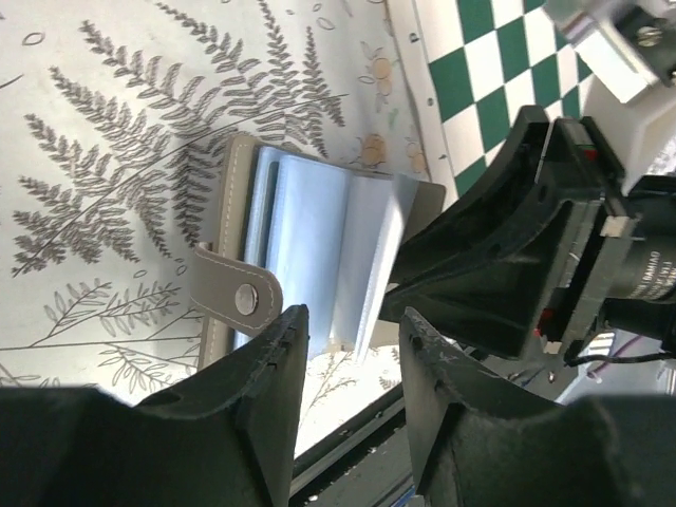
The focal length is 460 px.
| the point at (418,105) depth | 26.7 centimetres. |
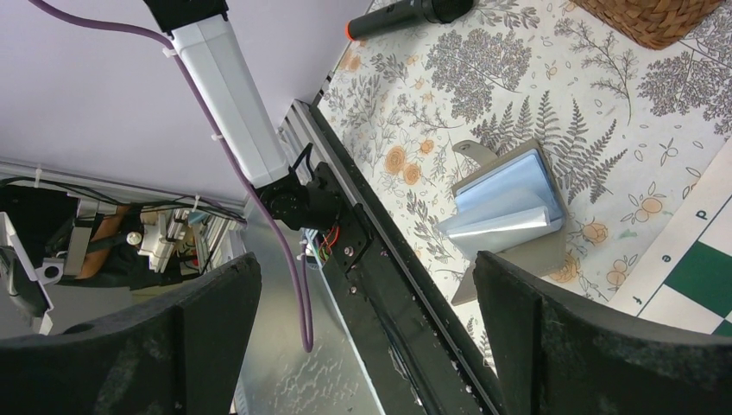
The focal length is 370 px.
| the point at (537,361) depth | 9.3 centimetres. |
